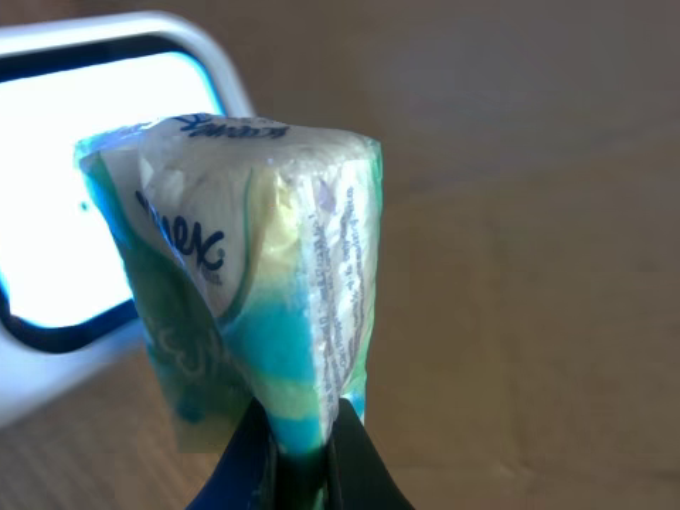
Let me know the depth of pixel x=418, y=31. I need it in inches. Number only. 6.9
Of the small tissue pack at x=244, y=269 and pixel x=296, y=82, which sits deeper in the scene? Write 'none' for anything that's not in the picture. pixel x=296, y=82
